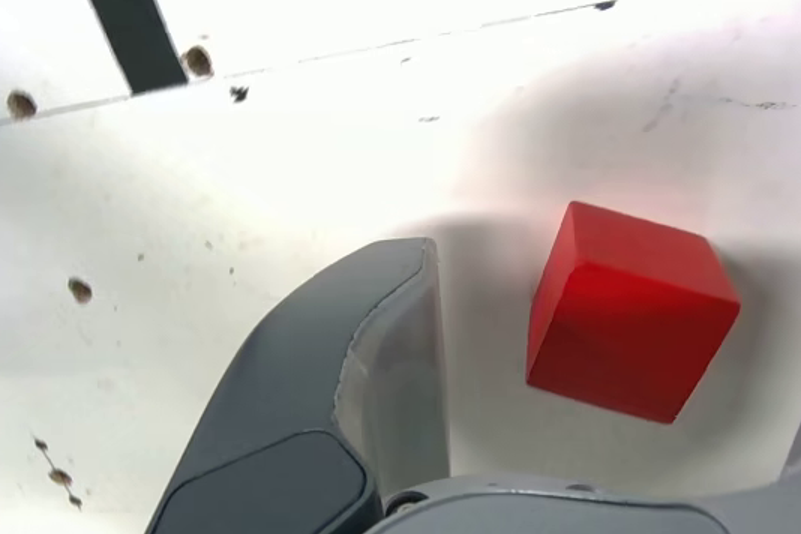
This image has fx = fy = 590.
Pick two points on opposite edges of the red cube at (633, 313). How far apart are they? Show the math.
True span ≈ 5.3 cm
Edges: (605, 409), (660, 223)
Span in pixels = √((660 − 605)² + (409 − 223)²) = 194 px
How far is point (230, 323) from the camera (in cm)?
21.2
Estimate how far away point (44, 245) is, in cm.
20.9
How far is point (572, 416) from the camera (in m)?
0.206
